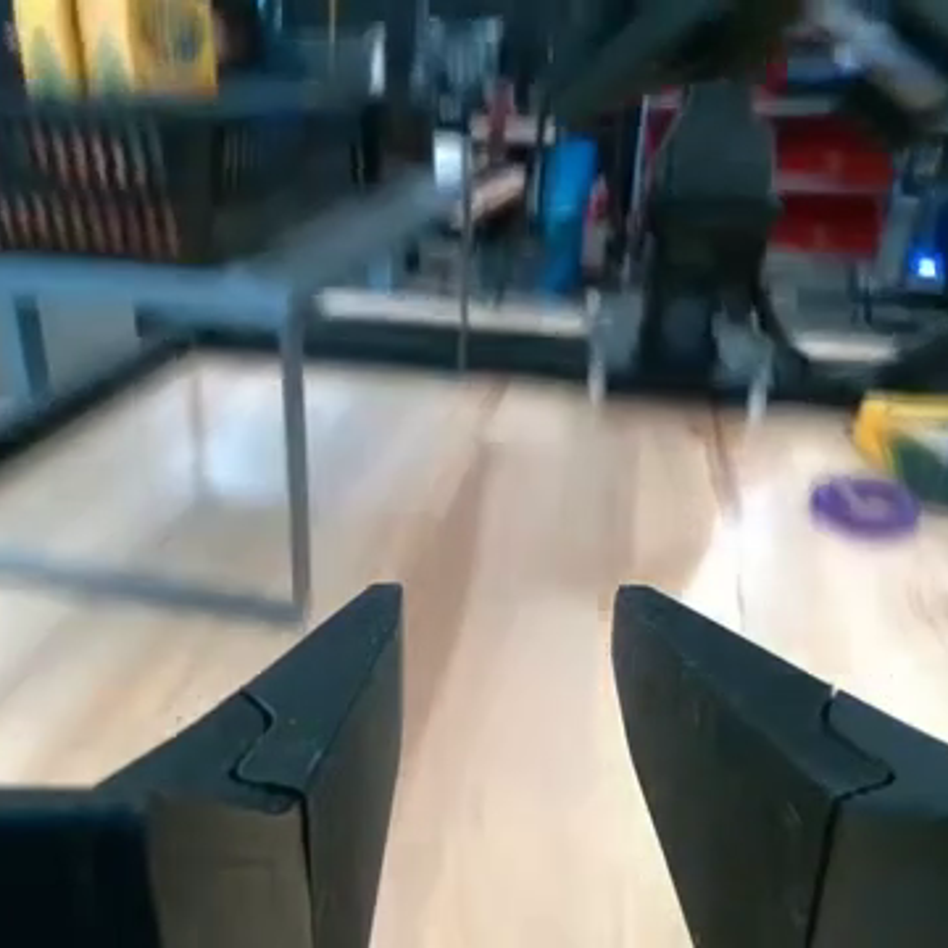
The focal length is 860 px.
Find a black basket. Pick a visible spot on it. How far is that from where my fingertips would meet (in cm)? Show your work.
Where the fingertips would meet: pixel (515, 630), depth ≈ 11.0 cm
Black basket: pixel (146, 180), depth ≈ 27.1 cm
Ahead = object depth − fingertip depth = 27.1 − 11.0 = 16.1 cm
Right of the fingertips ≈ -10.3 cm
Down from the fingertips ≈ -11.5 cm
Total distance = √(ahead² + right² + down²) = √(16.1² + (-10.3)² + (-11.5)²) = 22.3 cm
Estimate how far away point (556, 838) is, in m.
0.251
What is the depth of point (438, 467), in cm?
48.0
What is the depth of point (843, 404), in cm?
57.1
